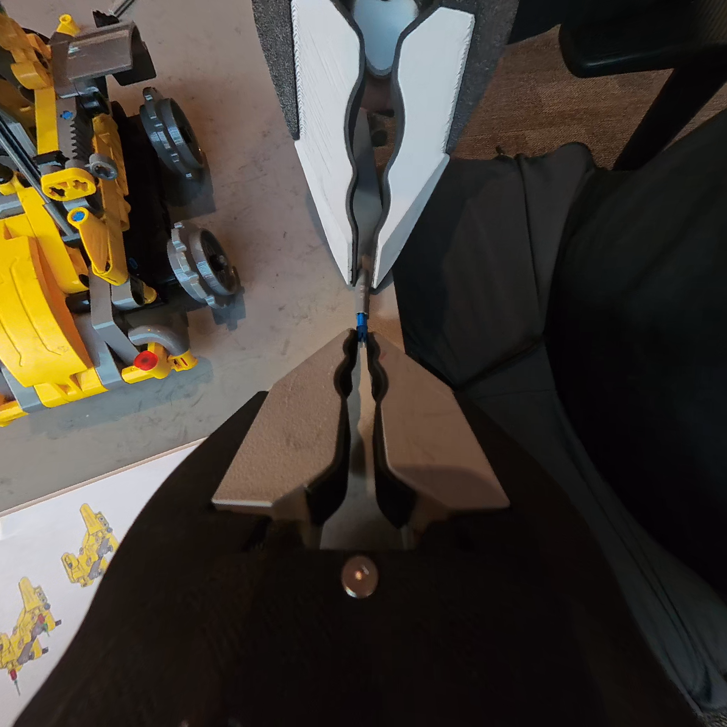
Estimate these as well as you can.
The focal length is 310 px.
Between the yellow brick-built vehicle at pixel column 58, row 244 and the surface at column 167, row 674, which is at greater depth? The yellow brick-built vehicle at pixel column 58, row 244.
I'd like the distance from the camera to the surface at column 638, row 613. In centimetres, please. 21 centimetres.
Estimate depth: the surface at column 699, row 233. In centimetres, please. 16 centimetres.
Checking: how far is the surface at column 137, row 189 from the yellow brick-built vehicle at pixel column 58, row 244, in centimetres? 5 centimetres.
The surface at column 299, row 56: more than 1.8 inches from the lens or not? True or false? True.
